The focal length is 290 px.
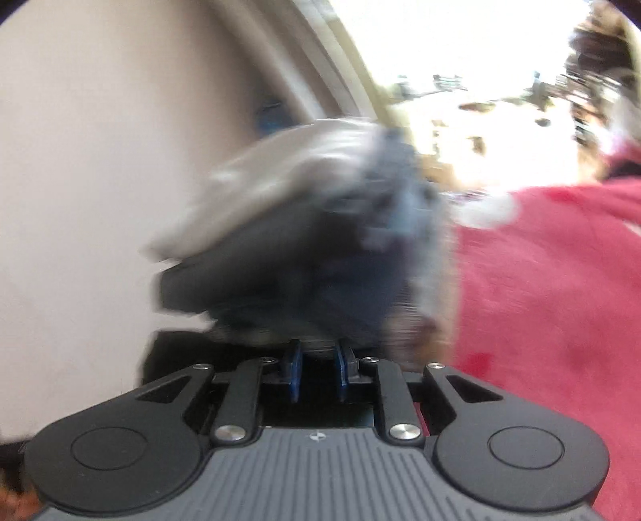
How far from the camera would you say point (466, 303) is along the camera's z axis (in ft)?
0.897

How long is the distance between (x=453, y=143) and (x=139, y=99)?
186.8cm

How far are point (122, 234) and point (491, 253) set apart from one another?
99.8cm

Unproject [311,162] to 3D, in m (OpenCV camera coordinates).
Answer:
(-0.005, -0.075, 0.187)

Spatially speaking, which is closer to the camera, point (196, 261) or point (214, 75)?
point (196, 261)

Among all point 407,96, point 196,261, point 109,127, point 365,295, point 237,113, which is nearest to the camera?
point 365,295

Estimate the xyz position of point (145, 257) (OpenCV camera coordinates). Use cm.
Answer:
(-58.6, -6.4, 89.6)

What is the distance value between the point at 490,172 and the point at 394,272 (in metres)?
1.541

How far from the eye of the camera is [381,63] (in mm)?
1361

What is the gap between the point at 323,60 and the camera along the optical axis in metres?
1.009

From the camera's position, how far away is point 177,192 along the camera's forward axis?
3.173ft

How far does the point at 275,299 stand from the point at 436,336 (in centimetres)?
14.2

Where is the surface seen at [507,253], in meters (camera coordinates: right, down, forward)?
(0.210, -0.025, 0.287)

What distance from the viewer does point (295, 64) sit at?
100.3 cm

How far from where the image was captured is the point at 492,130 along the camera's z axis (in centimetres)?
165.2

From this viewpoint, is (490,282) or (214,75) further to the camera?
(214,75)

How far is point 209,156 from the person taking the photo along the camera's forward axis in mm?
1049

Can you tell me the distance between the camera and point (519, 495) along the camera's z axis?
0.109ft

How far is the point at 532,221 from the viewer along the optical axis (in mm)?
297

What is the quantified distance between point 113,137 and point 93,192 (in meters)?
0.202

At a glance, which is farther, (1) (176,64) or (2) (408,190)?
(1) (176,64)

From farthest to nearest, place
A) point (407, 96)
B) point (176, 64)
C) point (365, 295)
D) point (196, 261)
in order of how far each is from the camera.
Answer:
point (407, 96) → point (176, 64) → point (196, 261) → point (365, 295)

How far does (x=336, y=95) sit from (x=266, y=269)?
1191mm
